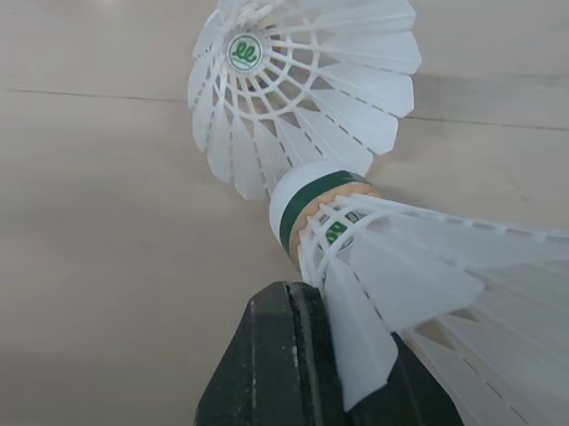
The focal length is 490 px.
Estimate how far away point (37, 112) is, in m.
0.162
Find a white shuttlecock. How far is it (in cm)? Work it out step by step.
Pixel: (307, 55)
Opposite edges: (187, 90), (418, 52)
Size in pixels = √((418 − 187)² + (90 − 52)²) = 234 px
True size ≈ 6.7 cm
Depth = focal length × true size ÷ size in pixels = 490 × 6.7 ÷ 234 = 14.0 cm
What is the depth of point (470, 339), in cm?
9.0
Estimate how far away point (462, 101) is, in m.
0.150
